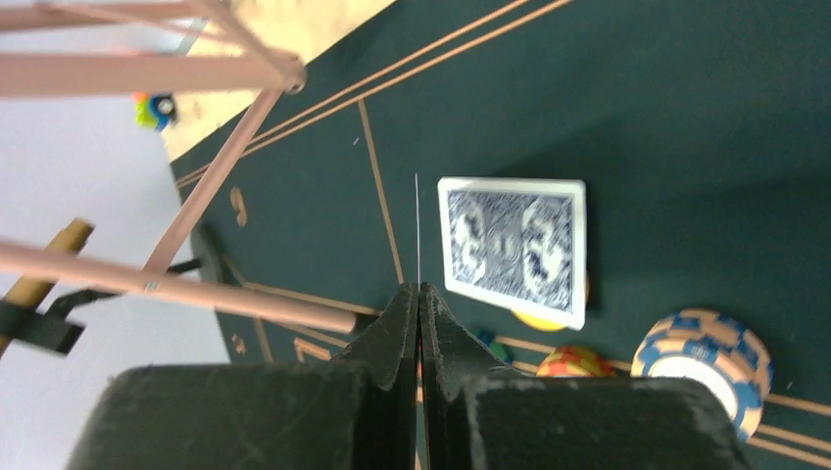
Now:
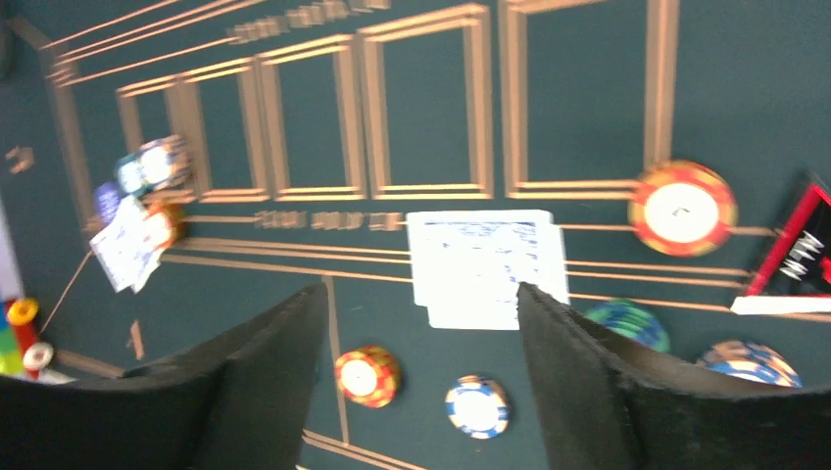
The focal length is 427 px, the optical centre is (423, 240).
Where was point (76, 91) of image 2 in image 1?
[264, 323]
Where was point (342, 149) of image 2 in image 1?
out of view
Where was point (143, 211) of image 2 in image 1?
hidden
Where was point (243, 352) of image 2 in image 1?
on the gripper
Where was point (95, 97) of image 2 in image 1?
[276, 334]
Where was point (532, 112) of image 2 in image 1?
out of view
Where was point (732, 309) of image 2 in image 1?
out of view
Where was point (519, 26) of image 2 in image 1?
out of view
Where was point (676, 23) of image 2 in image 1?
out of view
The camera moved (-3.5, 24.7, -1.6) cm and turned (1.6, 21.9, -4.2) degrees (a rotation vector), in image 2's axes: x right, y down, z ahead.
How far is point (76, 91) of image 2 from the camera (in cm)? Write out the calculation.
Same point in image 1: (264, 323)
Lens distortion: small
With the camera's turn undone = (264, 323) rotated by (-1.6, -21.9, 4.2) degrees = (23, 338)
Shift in y = 338 − 91 = 247 px
Pixels from centre = 338 − 240 = 98 px
Depth = (focal length × move down − pixels from centre × move ahead) ÷ shift = (427 × 24.7 − 98 × (-1.6)) ÷ 247 = (10546.9 − (-156.8)) ÷ 247 = 10703.7 ÷ 247 = 43.3 cm
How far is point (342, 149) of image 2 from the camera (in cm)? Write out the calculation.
Same point in image 1: out of view, so can't triangulate
Depth by eye ≈ 29.4 cm
